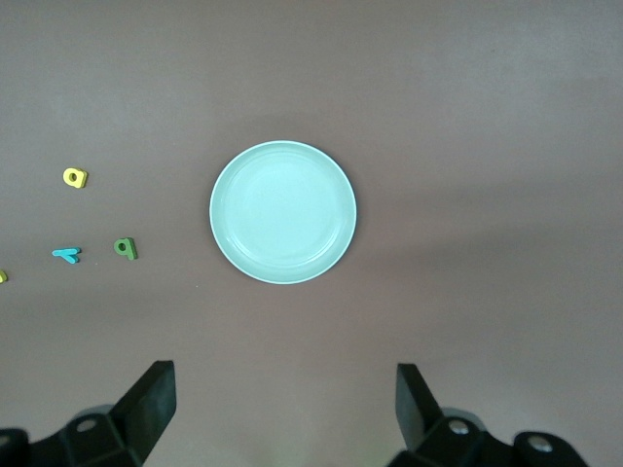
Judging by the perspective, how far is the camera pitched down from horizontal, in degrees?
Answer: 76 degrees
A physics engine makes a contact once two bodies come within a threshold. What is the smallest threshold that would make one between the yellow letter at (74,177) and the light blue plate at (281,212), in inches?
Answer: 6.8 inches
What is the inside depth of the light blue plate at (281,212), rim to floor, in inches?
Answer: 0.8 inches
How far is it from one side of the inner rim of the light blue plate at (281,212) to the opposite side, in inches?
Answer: 7.4 inches
